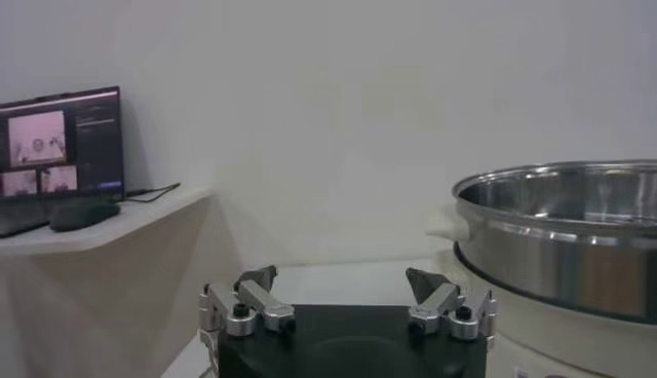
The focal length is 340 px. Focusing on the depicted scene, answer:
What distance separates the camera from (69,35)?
31.60 inches

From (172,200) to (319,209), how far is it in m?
0.303

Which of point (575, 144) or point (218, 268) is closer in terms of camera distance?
point (575, 144)

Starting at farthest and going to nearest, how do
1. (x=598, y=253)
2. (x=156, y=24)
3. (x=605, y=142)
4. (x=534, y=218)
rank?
(x=156, y=24)
(x=605, y=142)
(x=534, y=218)
(x=598, y=253)

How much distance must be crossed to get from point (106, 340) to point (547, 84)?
1219 mm

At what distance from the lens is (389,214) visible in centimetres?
73.8

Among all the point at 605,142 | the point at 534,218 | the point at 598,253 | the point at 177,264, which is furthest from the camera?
the point at 177,264

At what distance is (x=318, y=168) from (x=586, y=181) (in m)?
0.475

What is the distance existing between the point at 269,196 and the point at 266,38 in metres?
0.344

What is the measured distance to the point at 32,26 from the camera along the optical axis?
0.814 meters

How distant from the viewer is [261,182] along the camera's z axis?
0.776 m

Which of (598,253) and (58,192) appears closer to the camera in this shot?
(598,253)

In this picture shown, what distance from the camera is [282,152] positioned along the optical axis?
29.79 inches

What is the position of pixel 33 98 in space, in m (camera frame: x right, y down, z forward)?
(-0.744, -0.243, 0.846)

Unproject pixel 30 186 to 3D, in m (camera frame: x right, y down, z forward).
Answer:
(-0.716, -0.020, 0.805)

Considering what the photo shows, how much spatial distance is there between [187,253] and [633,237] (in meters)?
0.829

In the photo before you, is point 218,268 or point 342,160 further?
point 218,268

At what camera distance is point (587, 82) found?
63.0 centimetres

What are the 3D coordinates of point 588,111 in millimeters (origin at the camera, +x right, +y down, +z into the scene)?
(494, -157, 636)

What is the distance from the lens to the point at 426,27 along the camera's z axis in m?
0.668

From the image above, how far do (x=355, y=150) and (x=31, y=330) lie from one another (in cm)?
103.4

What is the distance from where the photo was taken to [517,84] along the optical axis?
65.5 centimetres

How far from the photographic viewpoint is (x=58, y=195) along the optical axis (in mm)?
785
